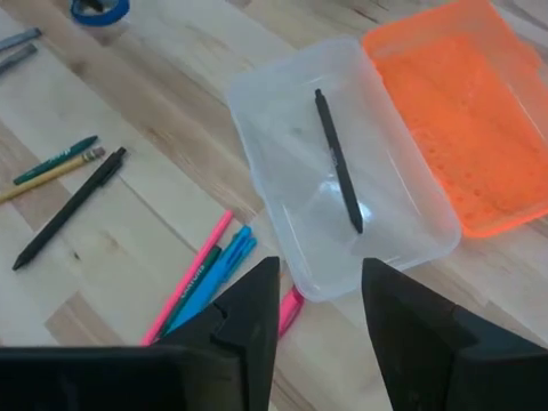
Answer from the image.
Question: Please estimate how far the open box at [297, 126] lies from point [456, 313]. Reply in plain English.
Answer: Taking depth into account, the open box at [297, 126] and point [456, 313] are 30 centimeters apart.

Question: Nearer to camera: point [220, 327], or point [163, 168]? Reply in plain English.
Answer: Of point [220, 327] and point [163, 168], the one in front from the camera's view is point [220, 327].

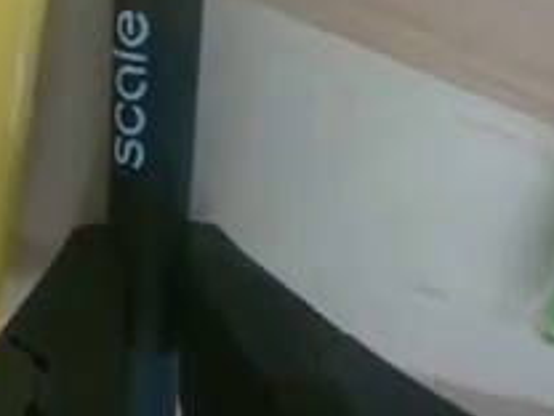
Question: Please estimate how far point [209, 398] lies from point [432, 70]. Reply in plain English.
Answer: Taking depth into account, point [209, 398] and point [432, 70] are 5 centimeters apart.

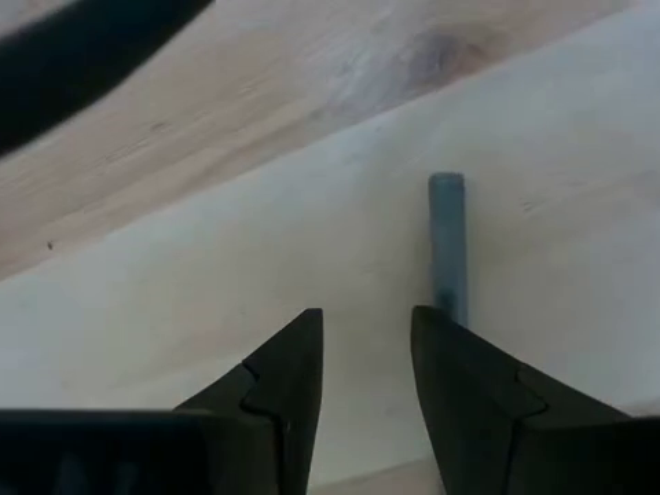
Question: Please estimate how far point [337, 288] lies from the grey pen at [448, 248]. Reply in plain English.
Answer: Taking depth into account, point [337, 288] and the grey pen at [448, 248] are 3 centimeters apart.

